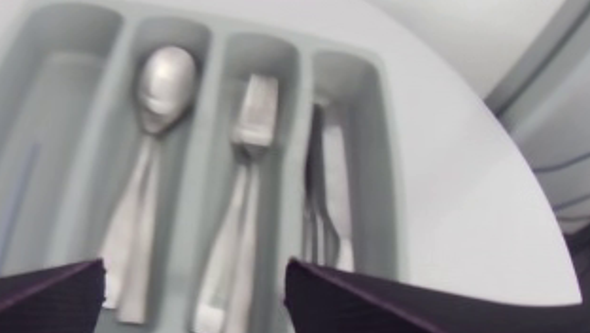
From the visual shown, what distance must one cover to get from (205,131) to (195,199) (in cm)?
4.7

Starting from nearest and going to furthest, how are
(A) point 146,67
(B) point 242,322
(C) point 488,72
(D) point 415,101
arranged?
(B) point 242,322, (A) point 146,67, (D) point 415,101, (C) point 488,72

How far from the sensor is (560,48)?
37.3 cm

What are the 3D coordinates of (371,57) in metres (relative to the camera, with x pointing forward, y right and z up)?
(0.332, 0.063, 0.085)

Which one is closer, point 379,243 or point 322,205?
point 379,243

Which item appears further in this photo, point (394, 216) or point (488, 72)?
point (488, 72)

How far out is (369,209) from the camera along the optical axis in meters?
0.297

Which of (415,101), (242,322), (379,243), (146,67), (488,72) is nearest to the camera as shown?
(242,322)

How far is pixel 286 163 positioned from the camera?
11.42 inches

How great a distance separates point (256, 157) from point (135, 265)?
115mm

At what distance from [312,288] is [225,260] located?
17.0 centimetres

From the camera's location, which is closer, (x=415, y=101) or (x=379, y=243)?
(x=379, y=243)

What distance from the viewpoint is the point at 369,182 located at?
30.6cm

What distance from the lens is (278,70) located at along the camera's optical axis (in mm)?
325

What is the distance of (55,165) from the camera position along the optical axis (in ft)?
0.863

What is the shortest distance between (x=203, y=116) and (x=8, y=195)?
144 mm

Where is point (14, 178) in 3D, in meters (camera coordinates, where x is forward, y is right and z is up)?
(0.247, -0.188, -0.009)

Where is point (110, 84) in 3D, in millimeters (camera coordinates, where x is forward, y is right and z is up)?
(246, -113, 52)

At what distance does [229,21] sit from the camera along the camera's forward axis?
303mm

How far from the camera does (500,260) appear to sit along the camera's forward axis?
0.344m

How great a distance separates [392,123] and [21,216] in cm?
26.1

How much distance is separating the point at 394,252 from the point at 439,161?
15.4cm

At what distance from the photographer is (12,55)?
0.795 ft
